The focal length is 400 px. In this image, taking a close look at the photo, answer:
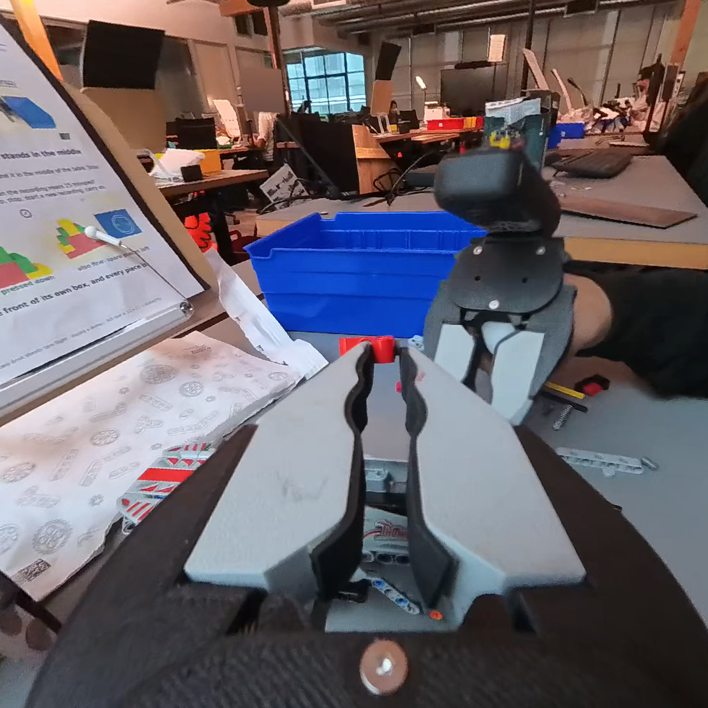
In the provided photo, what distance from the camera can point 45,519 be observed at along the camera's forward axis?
25.5cm

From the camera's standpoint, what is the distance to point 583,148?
2.510 m

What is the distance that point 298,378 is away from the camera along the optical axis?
1.285 ft

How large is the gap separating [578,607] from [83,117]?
0.501 m

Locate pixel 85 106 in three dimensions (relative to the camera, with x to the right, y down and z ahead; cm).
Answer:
(-23.7, -21.7, 40.8)

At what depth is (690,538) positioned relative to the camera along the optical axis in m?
0.205

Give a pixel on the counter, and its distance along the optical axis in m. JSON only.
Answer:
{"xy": [686, 504], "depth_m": 0.225}

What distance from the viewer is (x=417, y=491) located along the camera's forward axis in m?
0.075

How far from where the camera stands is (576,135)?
3.039m

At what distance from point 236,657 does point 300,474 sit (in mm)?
35

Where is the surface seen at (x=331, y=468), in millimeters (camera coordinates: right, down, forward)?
(-4, 25, 82)

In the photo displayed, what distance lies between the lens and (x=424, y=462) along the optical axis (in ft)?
0.267

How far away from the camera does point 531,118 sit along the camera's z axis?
2.541ft

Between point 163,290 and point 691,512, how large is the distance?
0.441 m

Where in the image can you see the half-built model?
(169, 478)

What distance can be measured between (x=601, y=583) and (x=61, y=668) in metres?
0.078
